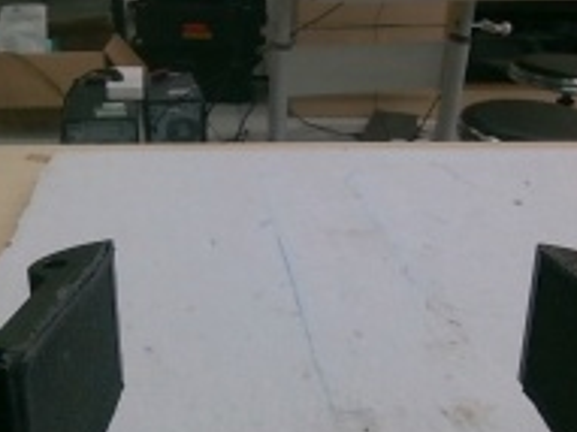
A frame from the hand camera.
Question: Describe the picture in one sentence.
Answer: Two dark gripper jaws reach over a bare, slightly marked white surface, with a cardboard box, dark equipment and round black stool-like seats in the background.

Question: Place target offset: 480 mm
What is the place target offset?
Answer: 480 mm

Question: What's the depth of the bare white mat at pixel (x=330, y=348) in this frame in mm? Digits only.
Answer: 260

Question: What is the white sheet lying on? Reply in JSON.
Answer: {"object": "white sheet", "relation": "on", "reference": "table"}

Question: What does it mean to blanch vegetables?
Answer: Boil briefly, then chill in ice water

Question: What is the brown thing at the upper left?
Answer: It is an open cardboard box.

